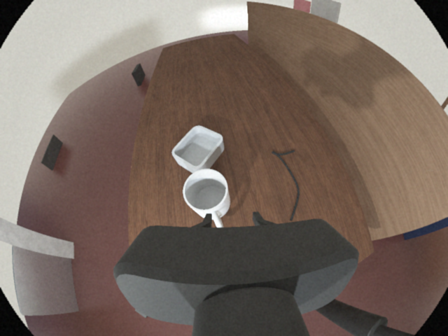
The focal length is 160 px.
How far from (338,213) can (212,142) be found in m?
0.388

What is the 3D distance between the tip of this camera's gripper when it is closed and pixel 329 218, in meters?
0.297

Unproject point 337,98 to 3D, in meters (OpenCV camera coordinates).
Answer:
(0.423, -0.260, 0.443)

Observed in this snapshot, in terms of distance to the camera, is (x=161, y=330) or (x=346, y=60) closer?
(x=346, y=60)

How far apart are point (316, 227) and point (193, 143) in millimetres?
406

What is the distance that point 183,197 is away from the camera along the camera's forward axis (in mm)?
370

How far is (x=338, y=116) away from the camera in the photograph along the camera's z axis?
0.468 meters

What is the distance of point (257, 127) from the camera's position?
45.3cm

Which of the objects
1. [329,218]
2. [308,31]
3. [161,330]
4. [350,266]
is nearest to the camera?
[350,266]

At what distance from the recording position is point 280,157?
15.46 inches

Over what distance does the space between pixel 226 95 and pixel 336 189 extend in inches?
18.80

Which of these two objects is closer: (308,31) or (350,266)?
(350,266)

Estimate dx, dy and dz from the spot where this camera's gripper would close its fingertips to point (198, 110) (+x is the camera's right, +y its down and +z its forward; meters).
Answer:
(-0.097, -0.249, 0.359)

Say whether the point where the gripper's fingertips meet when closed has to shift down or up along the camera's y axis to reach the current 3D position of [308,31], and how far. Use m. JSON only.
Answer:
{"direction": "up", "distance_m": 0.622}

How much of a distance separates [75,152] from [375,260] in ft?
11.230

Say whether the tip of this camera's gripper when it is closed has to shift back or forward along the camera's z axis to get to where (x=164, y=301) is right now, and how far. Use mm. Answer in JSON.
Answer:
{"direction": "back", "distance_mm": 102}

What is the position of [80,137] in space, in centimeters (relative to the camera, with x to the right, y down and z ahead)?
(-211.3, -46.0, 161.5)

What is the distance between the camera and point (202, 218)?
342 mm

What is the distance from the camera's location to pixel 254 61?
2.236 ft

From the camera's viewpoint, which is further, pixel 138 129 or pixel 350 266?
pixel 138 129

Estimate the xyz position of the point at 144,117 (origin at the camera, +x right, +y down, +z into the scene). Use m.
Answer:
(-0.308, -0.196, 0.536)

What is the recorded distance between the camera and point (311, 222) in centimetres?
8.4

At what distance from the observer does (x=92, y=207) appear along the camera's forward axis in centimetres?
108.2

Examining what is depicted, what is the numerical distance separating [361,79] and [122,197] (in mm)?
1585

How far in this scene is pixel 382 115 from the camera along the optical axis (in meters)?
0.266

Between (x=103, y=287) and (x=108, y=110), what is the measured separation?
2228mm

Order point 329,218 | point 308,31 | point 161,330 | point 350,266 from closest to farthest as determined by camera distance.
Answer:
point 350,266 → point 329,218 → point 308,31 → point 161,330
